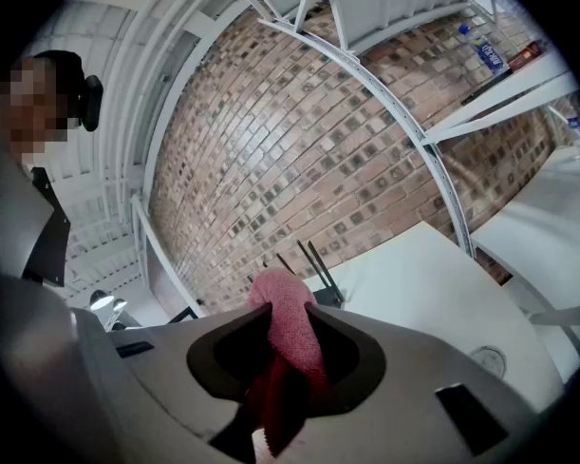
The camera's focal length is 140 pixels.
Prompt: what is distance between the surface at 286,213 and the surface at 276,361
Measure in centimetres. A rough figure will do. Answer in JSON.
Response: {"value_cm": 62}

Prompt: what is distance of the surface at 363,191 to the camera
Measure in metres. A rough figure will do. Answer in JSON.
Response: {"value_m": 0.50}

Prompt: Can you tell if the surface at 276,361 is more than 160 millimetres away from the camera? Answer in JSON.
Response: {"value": false}

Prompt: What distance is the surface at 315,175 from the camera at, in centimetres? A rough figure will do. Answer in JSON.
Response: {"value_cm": 56}

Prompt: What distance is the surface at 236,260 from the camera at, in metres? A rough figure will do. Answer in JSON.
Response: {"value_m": 0.95}

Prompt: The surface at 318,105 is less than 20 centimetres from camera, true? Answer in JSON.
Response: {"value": false}

